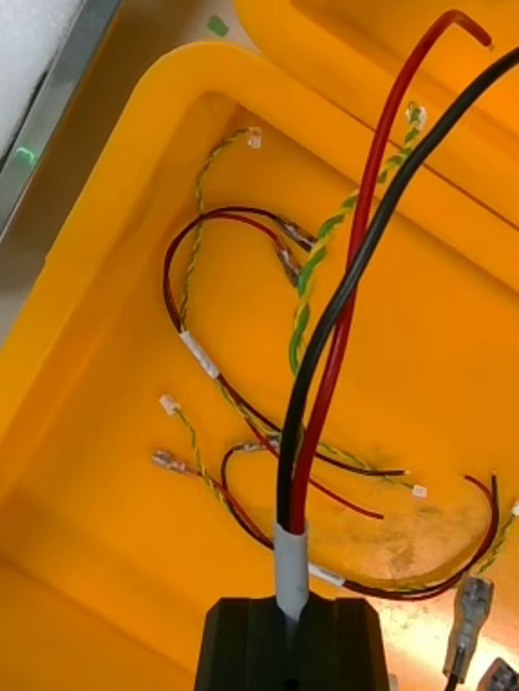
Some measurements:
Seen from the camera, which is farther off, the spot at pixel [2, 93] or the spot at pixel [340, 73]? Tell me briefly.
I think the spot at pixel [2, 93].
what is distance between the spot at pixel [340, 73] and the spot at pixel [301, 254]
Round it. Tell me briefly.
They're about 10 centimetres apart.
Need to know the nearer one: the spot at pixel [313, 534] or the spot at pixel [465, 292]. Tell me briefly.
I'd say the spot at pixel [465, 292].
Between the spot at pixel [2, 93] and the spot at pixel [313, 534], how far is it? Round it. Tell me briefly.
23 centimetres or so.
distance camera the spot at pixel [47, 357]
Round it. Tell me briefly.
The camera is 25 centimetres from the spot at pixel [47, 357].
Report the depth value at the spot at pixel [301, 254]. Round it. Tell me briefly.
It's about 28 centimetres away.
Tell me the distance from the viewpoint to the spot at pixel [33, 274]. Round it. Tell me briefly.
It's 32 centimetres away.
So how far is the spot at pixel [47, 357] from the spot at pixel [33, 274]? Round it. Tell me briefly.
Around 8 centimetres, point to point.
